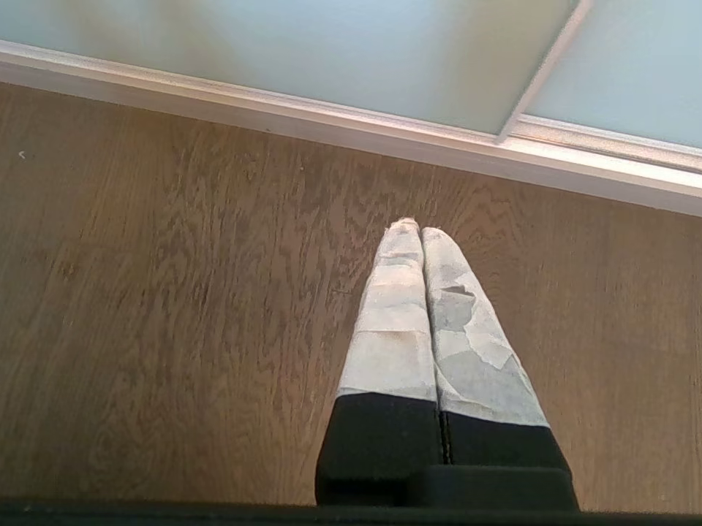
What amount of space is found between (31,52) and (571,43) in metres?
0.723

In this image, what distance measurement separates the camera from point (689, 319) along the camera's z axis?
2.336 ft

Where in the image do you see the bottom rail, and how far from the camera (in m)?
(342, 124), 0.697 m

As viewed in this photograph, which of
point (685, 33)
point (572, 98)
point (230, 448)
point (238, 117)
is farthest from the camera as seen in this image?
point (238, 117)

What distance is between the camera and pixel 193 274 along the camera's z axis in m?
0.695

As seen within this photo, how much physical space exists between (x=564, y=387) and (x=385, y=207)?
37.9 cm

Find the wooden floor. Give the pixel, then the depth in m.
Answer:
(159, 292), 0.688 m

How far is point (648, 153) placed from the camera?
61.9 centimetres

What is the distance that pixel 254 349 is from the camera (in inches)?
26.45

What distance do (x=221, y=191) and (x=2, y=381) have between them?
393 mm

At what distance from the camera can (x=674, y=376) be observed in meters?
0.690

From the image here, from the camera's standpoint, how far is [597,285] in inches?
28.17

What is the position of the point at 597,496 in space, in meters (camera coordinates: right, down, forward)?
(0.348, 0.330, 0.641)

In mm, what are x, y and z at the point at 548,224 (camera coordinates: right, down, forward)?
(313, -61, 733)

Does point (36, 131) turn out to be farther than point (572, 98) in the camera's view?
Yes

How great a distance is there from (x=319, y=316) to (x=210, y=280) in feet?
0.544

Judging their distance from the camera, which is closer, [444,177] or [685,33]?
[685,33]

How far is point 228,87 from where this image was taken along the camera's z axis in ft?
2.243

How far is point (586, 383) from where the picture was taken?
681mm
